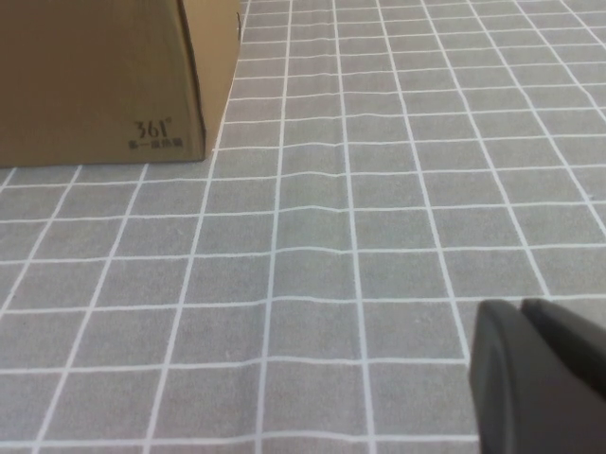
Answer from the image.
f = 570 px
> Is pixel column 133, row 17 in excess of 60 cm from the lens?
No
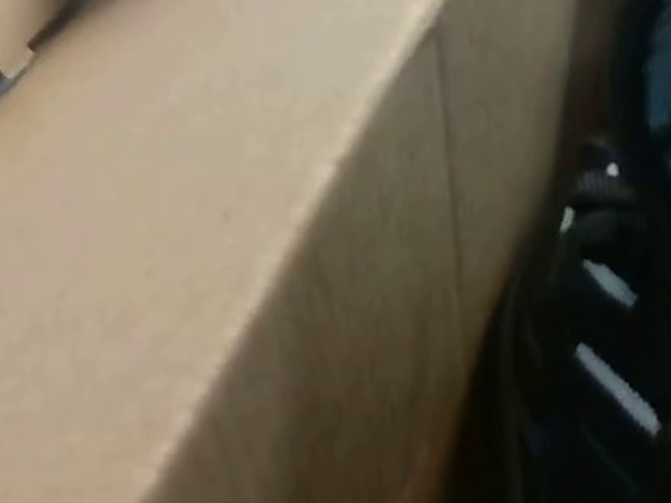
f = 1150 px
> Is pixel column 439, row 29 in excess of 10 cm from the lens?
Yes
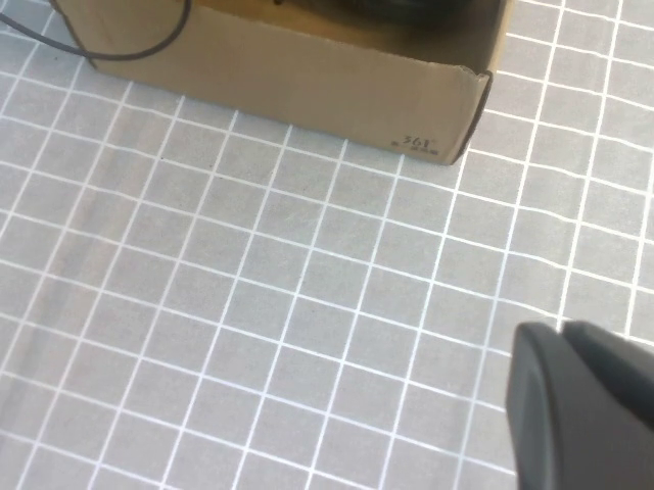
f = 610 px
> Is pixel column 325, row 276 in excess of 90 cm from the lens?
No
